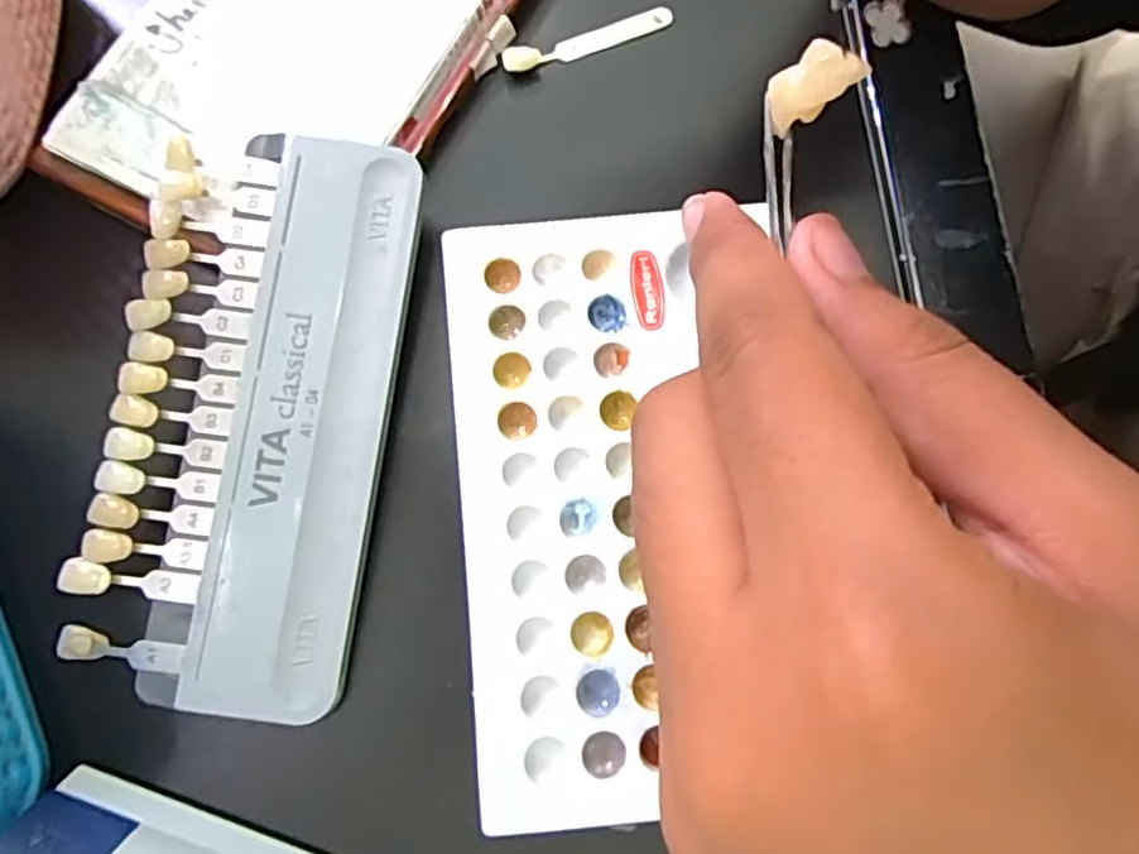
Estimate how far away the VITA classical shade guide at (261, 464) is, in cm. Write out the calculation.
Edges: (280, 135), (186, 711)
True size ≈ 14.5 cm
Size in pixels = sqrt((280 - 186)^2 + (711 - 135)^2) = 584 px
Focal length ≈ 750 px
Depth = focal length * true size / size in pixels = 750 * 14.5 / 584 = 18.6 cm
